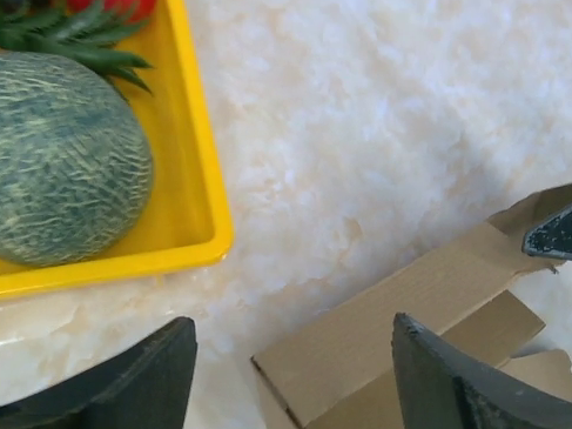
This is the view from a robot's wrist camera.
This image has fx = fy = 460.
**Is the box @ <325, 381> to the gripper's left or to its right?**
Going by the photo, right.

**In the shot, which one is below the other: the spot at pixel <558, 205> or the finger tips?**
In the shot, the finger tips are below the spot at pixel <558, 205>.

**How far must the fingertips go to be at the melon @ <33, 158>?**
About 15.3 cm straight-line.

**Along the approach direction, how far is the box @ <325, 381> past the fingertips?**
Roughly 2.2 cm ahead of the tips.

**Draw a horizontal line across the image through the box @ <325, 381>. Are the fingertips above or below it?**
In the image, the fingertips are above the box @ <325, 381>.

